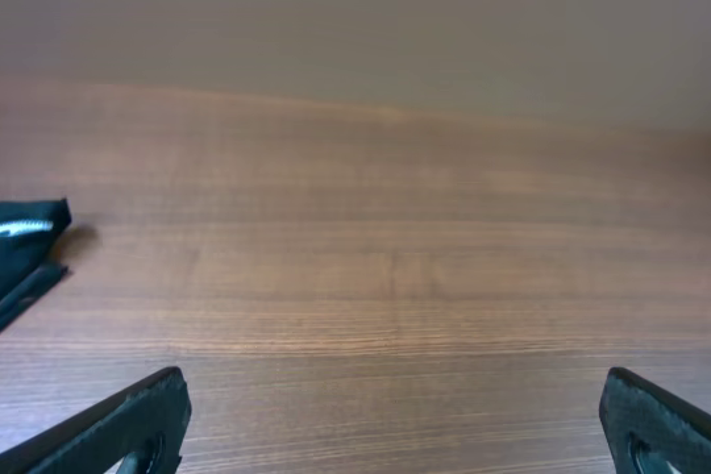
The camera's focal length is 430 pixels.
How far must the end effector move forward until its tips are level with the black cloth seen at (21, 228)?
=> Looks like 202 millimetres.
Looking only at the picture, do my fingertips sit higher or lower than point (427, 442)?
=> The fingertips are higher in the picture.
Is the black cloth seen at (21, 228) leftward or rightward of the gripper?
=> Left, judging by the image.
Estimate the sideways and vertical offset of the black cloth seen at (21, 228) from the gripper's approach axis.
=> Go 269 millimetres to the left and 54 millimetres down.
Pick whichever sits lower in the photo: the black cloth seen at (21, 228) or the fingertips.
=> In the photo, the fingertips appear lower than the black cloth seen at (21, 228).
